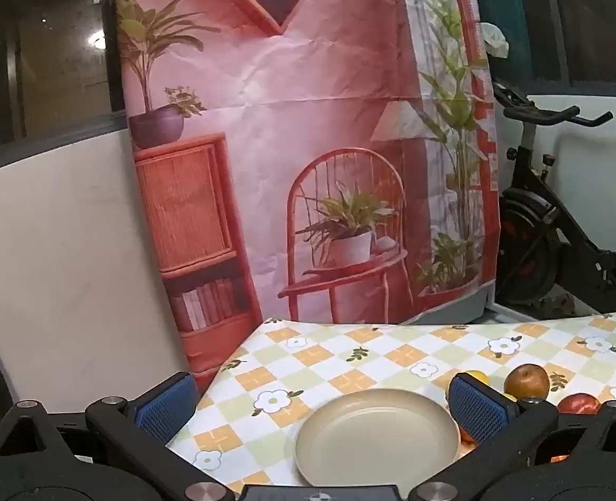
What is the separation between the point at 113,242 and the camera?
1.071m

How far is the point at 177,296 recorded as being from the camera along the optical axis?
2.934ft

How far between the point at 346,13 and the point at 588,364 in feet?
3.364

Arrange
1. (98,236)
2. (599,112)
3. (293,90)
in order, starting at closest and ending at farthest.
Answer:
(293,90) < (98,236) < (599,112)

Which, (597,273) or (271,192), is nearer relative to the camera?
(271,192)

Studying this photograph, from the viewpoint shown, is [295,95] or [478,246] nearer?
[295,95]

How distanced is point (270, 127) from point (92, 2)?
0.839 metres

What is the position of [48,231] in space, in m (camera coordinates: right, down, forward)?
(-0.763, -0.071, 0.973)

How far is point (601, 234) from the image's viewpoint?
133.3 cm

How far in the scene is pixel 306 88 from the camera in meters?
0.959

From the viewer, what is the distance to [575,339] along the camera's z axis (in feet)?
1.833

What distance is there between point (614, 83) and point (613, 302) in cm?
93.2

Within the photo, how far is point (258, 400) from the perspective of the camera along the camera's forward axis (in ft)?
1.818

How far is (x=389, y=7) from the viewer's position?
102.3 cm

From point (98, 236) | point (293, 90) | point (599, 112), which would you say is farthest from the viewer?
point (599, 112)

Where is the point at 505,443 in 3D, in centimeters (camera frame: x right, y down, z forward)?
(4.1, 4.0, 6.7)

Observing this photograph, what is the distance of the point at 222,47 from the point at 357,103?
1.320 ft

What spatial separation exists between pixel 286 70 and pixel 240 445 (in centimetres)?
84.7

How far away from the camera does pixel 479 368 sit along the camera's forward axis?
1.794 feet

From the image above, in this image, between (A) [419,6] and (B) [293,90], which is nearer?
(B) [293,90]

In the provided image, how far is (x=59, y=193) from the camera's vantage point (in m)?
0.972

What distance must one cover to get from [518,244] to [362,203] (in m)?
0.794

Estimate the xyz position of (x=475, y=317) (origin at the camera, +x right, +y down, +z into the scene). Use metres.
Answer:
(0.691, 0.269, 1.504)
